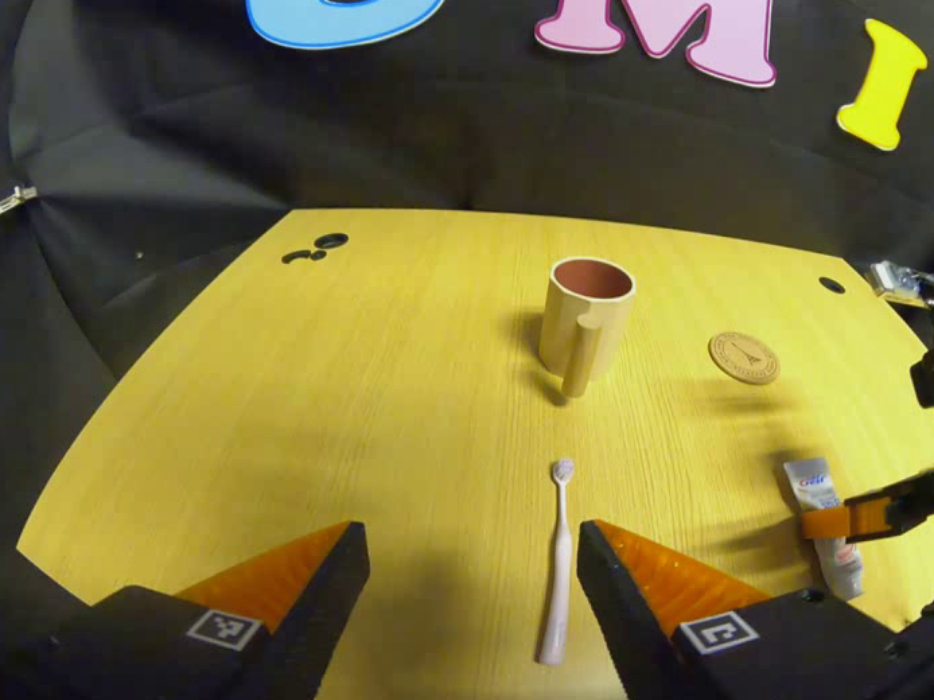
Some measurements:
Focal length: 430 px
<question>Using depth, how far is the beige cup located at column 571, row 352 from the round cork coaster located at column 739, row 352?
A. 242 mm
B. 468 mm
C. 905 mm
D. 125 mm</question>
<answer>A.</answer>
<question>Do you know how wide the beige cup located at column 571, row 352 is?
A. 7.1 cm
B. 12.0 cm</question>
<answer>A.</answer>
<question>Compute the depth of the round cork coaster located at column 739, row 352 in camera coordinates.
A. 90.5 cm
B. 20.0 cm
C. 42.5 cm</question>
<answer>C.</answer>
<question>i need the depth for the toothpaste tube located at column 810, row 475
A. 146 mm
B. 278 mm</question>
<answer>B.</answer>
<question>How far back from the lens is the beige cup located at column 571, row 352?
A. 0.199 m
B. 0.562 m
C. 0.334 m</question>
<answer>C.</answer>
